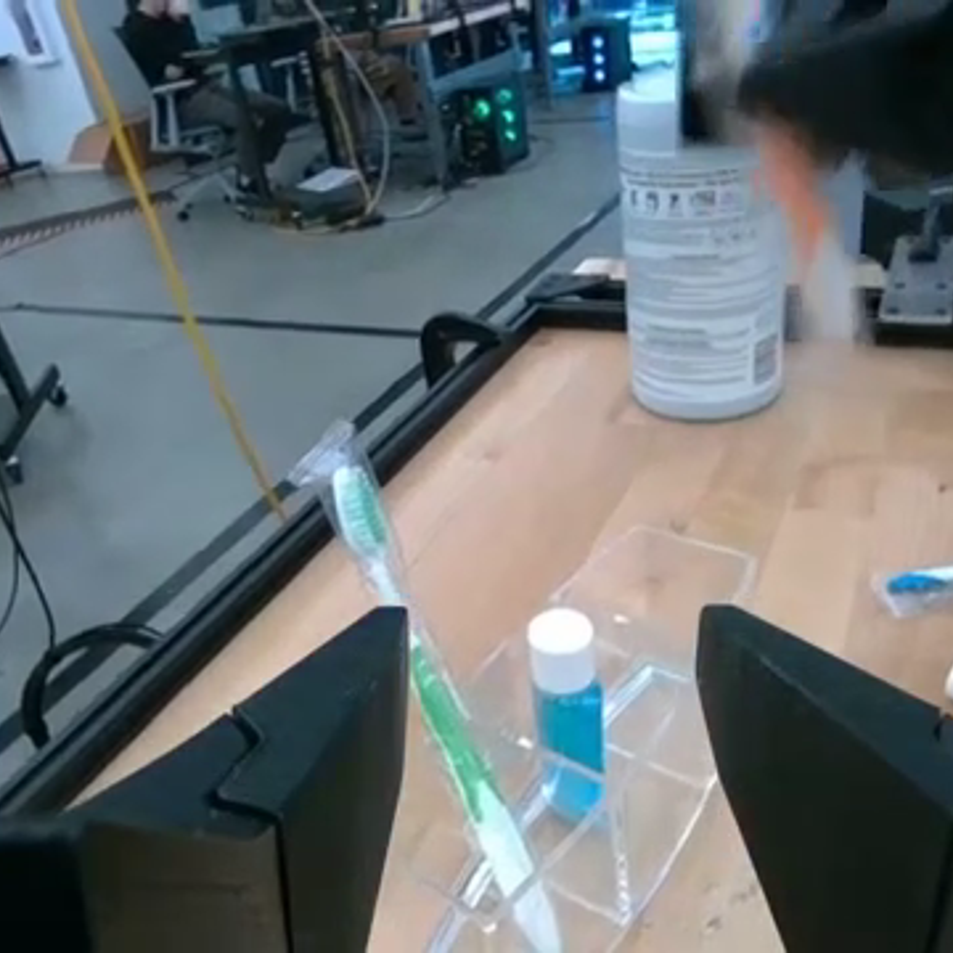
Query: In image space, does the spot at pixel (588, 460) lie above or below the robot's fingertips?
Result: above
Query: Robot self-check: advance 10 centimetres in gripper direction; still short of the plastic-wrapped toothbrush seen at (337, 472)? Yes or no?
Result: yes
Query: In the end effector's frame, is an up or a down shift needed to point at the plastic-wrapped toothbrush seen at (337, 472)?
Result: down
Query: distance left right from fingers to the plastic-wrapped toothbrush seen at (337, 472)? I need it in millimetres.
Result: 53 millimetres to the left
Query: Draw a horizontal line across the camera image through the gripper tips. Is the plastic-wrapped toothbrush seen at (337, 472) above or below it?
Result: above
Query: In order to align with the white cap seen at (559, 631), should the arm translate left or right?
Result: right
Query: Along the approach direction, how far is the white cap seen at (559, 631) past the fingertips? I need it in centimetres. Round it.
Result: around 16 centimetres
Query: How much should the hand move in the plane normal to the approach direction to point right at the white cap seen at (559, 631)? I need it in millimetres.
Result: 19 millimetres to the right and 90 millimetres down
